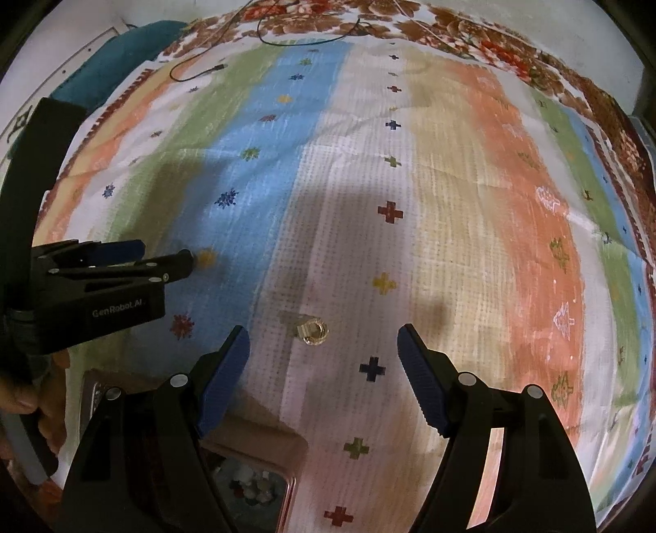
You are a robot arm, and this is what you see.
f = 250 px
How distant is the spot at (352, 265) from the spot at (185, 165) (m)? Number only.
0.209

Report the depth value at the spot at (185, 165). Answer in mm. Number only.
225

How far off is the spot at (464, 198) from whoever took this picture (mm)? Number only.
193

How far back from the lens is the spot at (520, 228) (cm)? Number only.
18.1

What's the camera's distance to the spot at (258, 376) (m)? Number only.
0.152

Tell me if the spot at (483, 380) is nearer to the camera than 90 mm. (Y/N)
N

